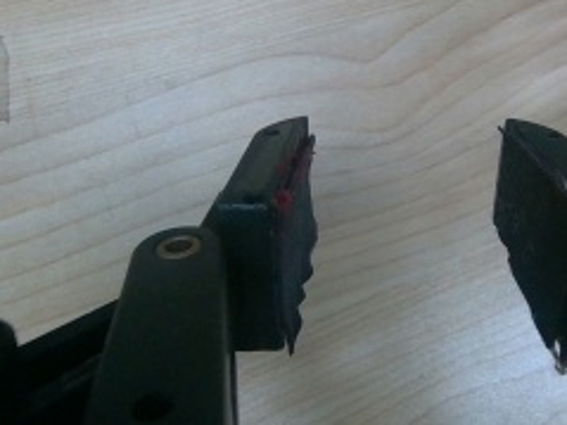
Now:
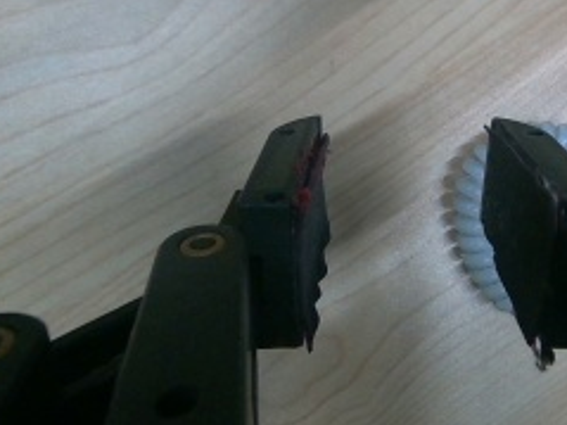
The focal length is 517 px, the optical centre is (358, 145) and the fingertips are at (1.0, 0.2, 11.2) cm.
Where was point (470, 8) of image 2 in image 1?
out of view
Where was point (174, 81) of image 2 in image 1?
[405, 167]
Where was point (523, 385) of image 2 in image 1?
out of view
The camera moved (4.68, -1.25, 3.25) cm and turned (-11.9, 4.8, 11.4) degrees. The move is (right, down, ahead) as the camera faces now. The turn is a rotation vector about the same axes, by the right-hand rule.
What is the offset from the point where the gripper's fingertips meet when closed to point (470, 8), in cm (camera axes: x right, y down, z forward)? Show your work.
Same point in image 1: out of view, so can't triangulate
Depth by eye ≈ 14.3 cm
Right of the camera = (x - centre x) * depth / focal length = (470 - 358) * 14.3 / 517 = 3.1 cm
Down from the camera = (y - centre y) * depth / focal length = (8 - 145) * 14.3 / 517 = -3.8 cm
Offset = (right, down, depth) - fingertips = (3.1, -3.8, 14.3) - (1.0, 0.2, 11.2) = (2.1, -4.0, 3.1) cm
Between the fingers? no
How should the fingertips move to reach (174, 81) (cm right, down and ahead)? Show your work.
Same point in image 1: (405, 167)
Lens distortion: small
With the camera's turn undone = (405, 167) rotated by (11.9, -4.8, -11.4) degrees = (355, 54)
Disparity in x = 355 - 174 = 181 px
Pixels from centre = 355 - 358 = -3 px
Depth = (focal length * move right - pixels from centre * move ahead) / disparity = (517 * 4.68 - (-3) * 3.25) / 181 = (2419.56 - (-9.75)) / 181 = 2429.31 / 181 = 13.4 cm
Right of the camera = (x - centre x) * depth / focal length = (174 - 358) * 13.4 / 517 = -4.8 cm
Down from the camera = (y - centre y) * depth / focal length = (81 - 145) * 13.4 / 517 = -1.7 cm
Offset = (right, down, depth) - fingertips = (-4.8, -1.7, 13.4) - (1.0, 0.2, 11.2) = (-5.8, -1.9, 2.2) cm
Between the fingers? no
